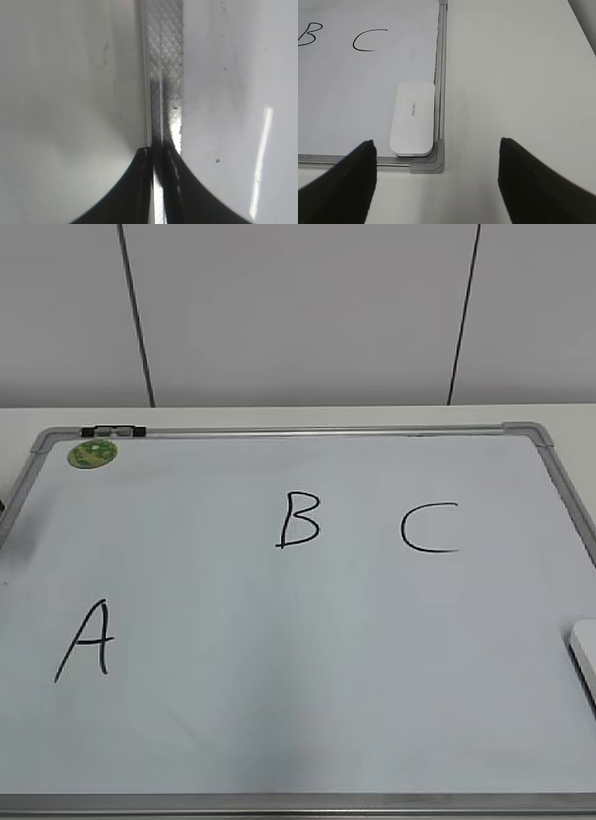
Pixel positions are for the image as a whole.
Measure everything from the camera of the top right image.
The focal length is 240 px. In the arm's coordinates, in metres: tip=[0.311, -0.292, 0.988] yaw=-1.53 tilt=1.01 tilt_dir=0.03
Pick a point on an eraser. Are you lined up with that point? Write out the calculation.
Eraser: pixel (413, 119)
Where the gripper would land if lowered straight down: (432, 220)
Offset right in the picture ~ -0.028 m
Offset up in the picture ~ 0.132 m
Picture right, in the arm's axes = (cos(yaw), sin(yaw)) = (cos(-1.53), sin(-1.53)) = (0.041, -0.999)
Picture up, in the arm's axes = (-sin(yaw), cos(yaw)) = (0.999, 0.041)
Move = offset right * picture right + offset up * picture up = -0.028 * (0.041, -0.999) + 0.132 * (0.999, 0.041) = (0.131, 0.033) m
New position = tip + move = (0.311, -0.292) + (0.131, 0.033) = (0.442, -0.259) m
Distance to move = sqrt(0.131**2 + 0.033**2) = 0.135 m
Lined up (within 0.02 m)? 0.135 >= 0.02, so no
